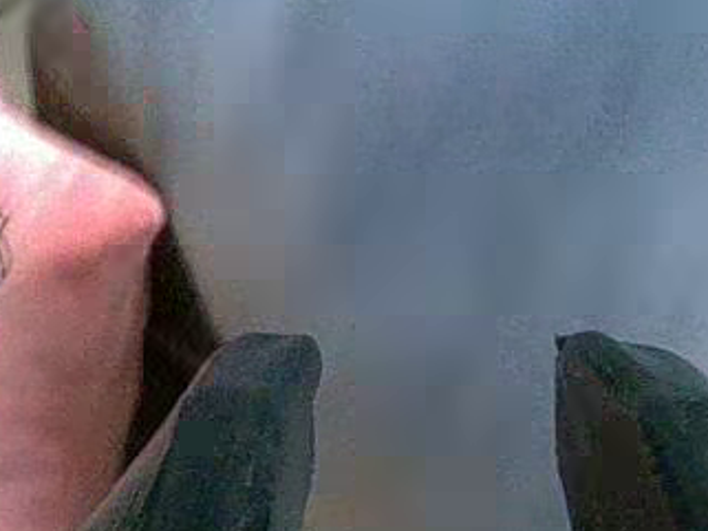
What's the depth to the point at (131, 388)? 17.3 in
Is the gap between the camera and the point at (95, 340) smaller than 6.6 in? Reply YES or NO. NO
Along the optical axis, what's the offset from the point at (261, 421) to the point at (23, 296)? 12.7 in
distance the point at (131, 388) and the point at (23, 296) 2.9 in
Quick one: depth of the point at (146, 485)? 2.7 in
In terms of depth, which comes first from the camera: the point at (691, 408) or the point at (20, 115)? the point at (691, 408)
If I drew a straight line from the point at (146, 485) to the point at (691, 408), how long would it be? 1.8 in
